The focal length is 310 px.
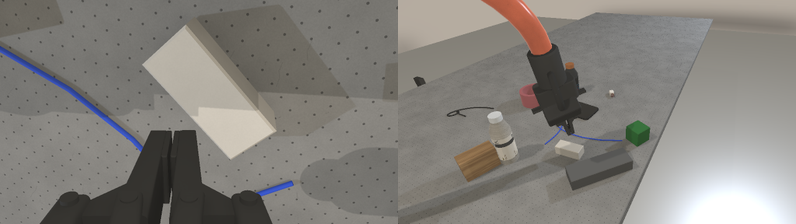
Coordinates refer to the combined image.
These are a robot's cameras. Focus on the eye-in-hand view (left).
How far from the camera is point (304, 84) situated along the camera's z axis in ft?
0.54

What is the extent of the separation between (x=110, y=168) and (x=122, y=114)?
0.04 m

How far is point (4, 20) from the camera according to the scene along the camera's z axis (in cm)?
17.7

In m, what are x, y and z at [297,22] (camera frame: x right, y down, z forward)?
(0.049, -0.044, 0.152)

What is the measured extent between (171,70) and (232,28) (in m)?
0.04

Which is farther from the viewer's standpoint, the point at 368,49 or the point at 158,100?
the point at 158,100

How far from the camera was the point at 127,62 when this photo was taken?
17.6 centimetres

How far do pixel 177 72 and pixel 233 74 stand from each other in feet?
0.09

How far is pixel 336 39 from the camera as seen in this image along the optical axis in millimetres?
153

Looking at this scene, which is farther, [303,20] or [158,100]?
[158,100]

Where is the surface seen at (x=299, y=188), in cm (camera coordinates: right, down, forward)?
(6.4, 4.9, 19.5)

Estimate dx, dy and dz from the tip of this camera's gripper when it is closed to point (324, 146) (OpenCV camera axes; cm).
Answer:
(8.4, 0.4, 5.3)

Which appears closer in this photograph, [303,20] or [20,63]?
[303,20]

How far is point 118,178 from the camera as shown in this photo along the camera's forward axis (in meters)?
0.21

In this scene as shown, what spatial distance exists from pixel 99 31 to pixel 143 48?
26 mm

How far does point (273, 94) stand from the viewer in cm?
17.0

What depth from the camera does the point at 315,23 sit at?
0.15m

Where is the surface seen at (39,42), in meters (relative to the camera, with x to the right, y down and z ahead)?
(-0.093, -0.041, 0.179)

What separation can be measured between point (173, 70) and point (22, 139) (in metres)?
0.14

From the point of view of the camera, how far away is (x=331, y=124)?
173 mm

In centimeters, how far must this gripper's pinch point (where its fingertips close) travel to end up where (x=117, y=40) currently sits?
8.0

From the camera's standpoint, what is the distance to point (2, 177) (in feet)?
0.76

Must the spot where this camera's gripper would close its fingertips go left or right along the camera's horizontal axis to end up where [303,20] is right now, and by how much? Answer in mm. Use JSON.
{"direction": "right", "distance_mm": 62}

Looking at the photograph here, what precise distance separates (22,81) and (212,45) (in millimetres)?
125
